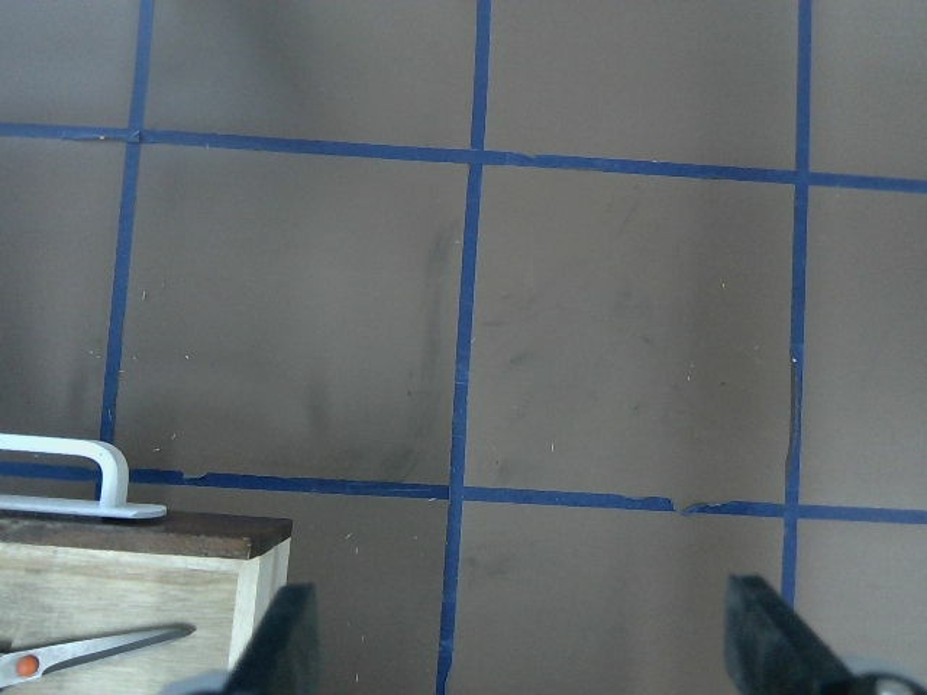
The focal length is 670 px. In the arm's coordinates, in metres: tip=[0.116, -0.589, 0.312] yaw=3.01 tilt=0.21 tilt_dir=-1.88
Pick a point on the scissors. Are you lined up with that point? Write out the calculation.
Scissors: at (21, 666)
Going straight down, the gripper lands at: (473, 477)
Gap right in the image ≈ -0.235 m
Gap up in the image ≈ -0.079 m
Image right, in the arm's axes = (cos(yaw), sin(yaw)) = (cos(3.01), sin(3.01)) = (-0.991, 0.131)
Image up, in the arm's axes = (-sin(yaw), cos(yaw)) = (-0.131, -0.991)
Move = gap right × image right + gap up × image up = -0.235 × (-0.991, 0.131) + (-0.079) × (-0.131, -0.991) = (0.243, 0.048) m
Target = tip + move = (0.116, -0.589) + (0.243, 0.048) = (0.359, -0.541) m
Length of the move = √(0.243² + 0.048²) = 0.248 m
Lined up (within 0.02 m)? 0.248 ≥ 0.02, so no
